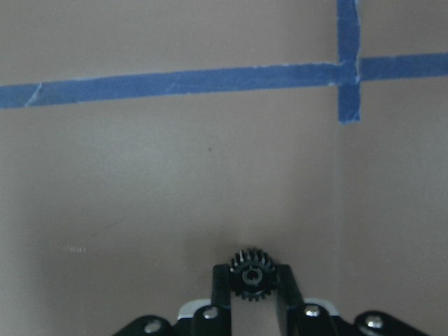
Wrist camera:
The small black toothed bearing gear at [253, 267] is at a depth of 14.8 cm.
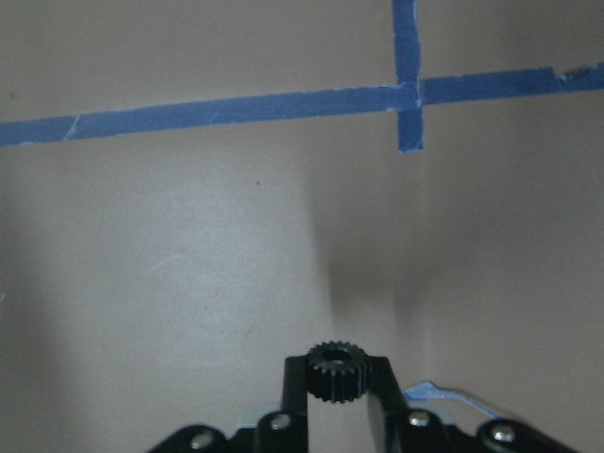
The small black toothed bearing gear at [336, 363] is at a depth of 14.9 cm.
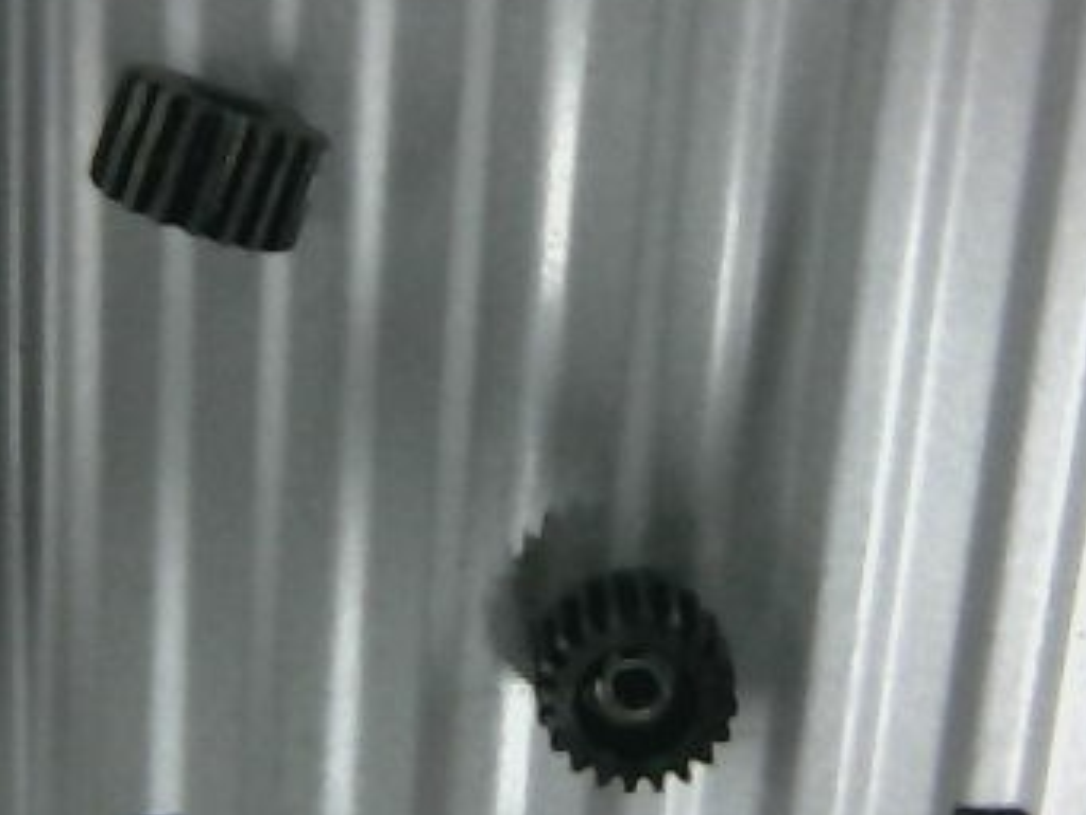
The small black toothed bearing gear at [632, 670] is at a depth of 16.2 cm.
